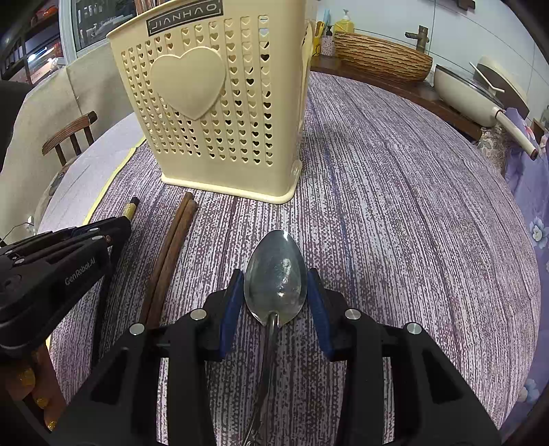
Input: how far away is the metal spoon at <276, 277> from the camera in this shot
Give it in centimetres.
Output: Its depth is about 11.3 centimetres.
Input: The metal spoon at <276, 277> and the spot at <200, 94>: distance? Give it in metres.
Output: That's roughly 0.116 metres.
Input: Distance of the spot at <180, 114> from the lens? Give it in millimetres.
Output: The camera is 120 millimetres from the spot at <180, 114>.
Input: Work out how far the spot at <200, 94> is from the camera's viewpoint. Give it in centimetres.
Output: Depth: 10.3 centimetres.
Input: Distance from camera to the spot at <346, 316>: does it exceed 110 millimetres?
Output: No.
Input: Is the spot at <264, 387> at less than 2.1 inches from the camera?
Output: No.
